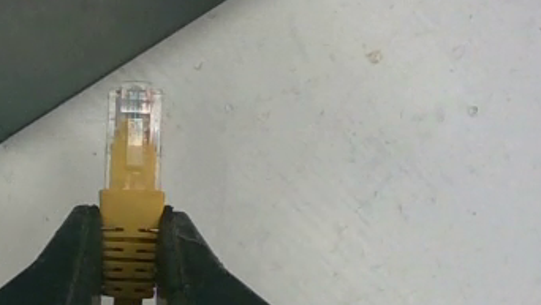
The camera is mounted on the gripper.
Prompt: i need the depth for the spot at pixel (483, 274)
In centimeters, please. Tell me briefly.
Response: The depth of the spot at pixel (483, 274) is 27 centimeters.

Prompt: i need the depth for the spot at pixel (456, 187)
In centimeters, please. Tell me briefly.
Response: The depth of the spot at pixel (456, 187) is 26 centimeters.

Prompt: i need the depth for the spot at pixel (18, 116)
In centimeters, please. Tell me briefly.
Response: The depth of the spot at pixel (18, 116) is 17 centimeters.

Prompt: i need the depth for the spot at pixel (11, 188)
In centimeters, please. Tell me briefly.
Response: The depth of the spot at pixel (11, 188) is 20 centimeters.

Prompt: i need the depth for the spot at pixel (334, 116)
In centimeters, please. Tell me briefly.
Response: The depth of the spot at pixel (334, 116) is 24 centimeters.

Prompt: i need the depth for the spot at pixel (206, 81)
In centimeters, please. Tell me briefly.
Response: The depth of the spot at pixel (206, 81) is 22 centimeters.

